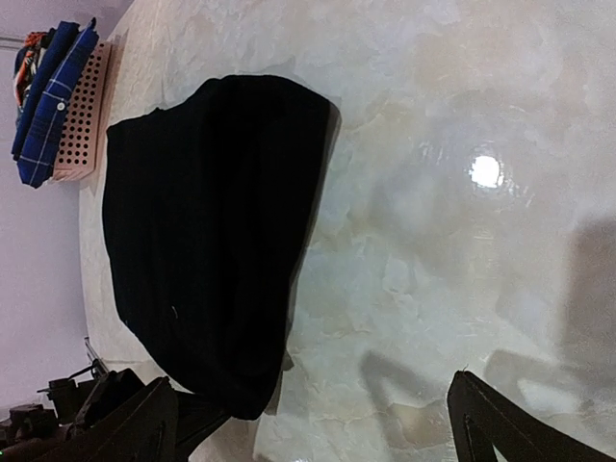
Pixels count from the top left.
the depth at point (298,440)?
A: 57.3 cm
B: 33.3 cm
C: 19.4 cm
C
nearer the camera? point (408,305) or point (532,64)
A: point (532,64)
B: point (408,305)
A
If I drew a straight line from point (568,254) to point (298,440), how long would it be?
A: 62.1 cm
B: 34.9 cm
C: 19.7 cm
C
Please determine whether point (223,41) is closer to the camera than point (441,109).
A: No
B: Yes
A
